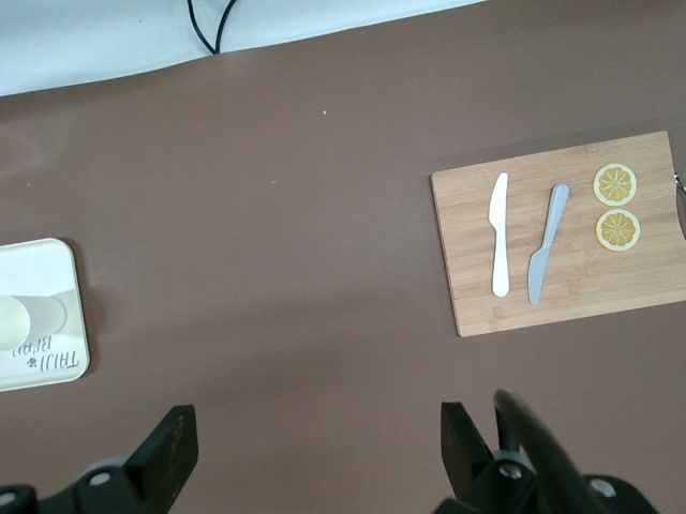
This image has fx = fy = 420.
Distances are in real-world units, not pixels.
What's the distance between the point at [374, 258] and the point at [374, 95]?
Estimated: 9.4 in.
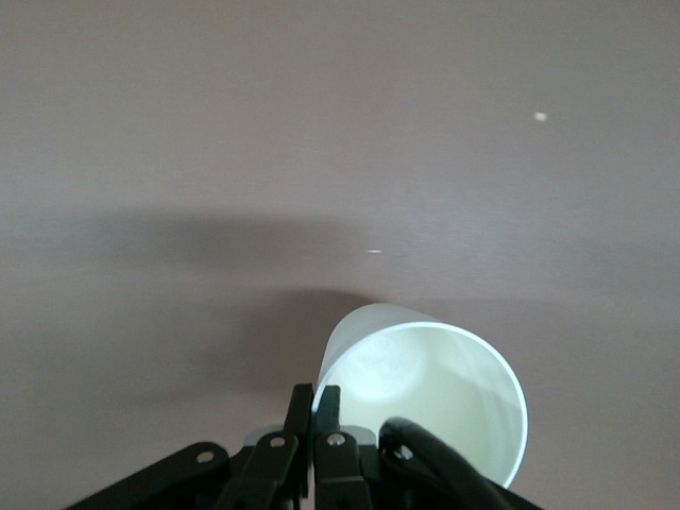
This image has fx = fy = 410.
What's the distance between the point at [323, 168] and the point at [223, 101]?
Estimated: 2.8 in.
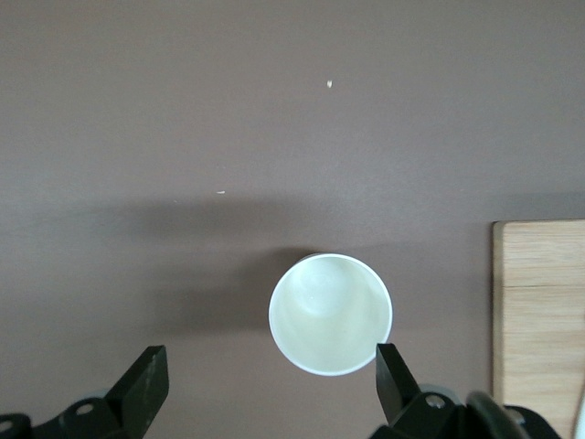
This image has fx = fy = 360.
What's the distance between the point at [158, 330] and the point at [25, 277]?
Estimated: 4.7 in.
